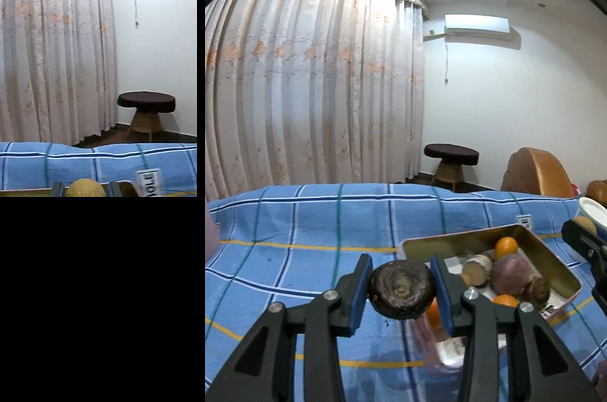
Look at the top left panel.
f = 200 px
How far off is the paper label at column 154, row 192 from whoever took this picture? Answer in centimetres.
about 26.3 cm

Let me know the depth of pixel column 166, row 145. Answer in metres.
about 0.320 m

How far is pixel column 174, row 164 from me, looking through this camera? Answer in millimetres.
about 285 mm

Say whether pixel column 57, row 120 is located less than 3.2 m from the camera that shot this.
yep

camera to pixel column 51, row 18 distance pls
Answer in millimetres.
about 1559 mm

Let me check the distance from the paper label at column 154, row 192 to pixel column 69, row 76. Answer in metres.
about 1.630 m

